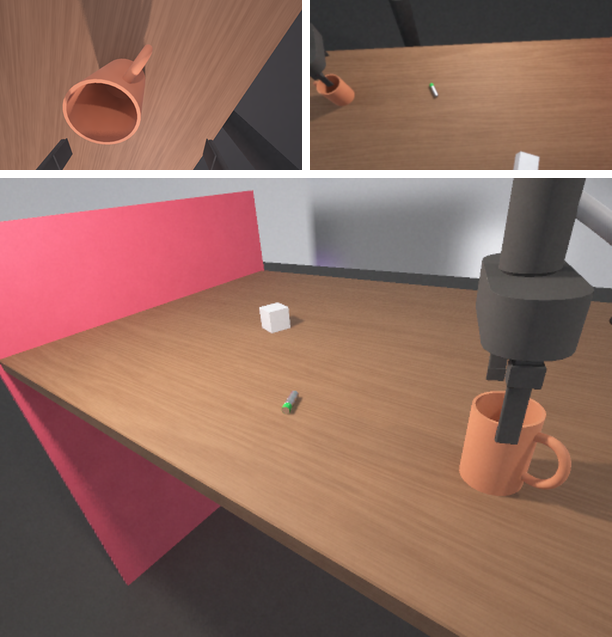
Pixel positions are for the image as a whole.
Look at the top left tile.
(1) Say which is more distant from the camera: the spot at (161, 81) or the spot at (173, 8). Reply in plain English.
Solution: I think the spot at (161, 81).
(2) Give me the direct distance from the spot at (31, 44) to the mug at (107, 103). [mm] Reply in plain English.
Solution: 137 mm
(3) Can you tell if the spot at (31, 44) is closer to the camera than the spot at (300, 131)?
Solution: yes
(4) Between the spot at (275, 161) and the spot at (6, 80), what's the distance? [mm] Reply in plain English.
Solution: The distance is about 628 mm.
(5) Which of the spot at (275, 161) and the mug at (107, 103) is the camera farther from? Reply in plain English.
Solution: I'd go with the spot at (275, 161).
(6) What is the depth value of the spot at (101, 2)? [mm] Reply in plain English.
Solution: Its depth is about 158 mm.
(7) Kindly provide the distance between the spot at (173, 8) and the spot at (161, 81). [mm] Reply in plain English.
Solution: Just about 102 mm.
